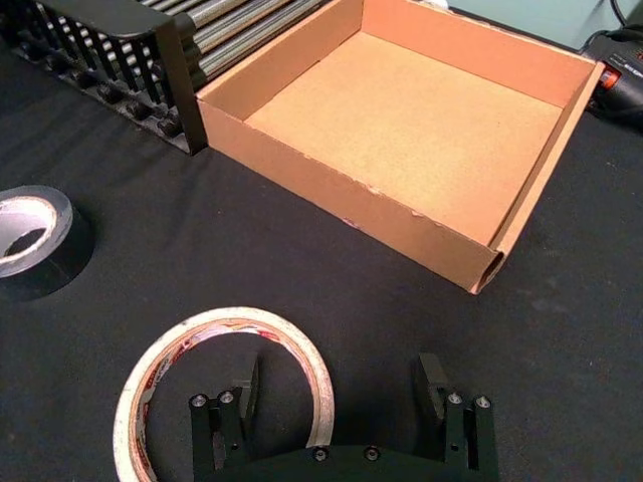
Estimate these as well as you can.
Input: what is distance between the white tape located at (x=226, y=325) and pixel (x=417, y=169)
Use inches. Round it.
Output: 6 in.
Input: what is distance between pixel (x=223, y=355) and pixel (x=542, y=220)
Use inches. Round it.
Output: 8 in.
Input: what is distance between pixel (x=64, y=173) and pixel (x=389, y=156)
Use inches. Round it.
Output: 8 in.
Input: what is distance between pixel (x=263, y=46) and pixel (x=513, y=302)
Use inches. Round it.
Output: 9 in.
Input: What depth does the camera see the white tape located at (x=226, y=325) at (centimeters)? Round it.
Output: 20 cm.
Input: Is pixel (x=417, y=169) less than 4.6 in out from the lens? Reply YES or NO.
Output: NO.
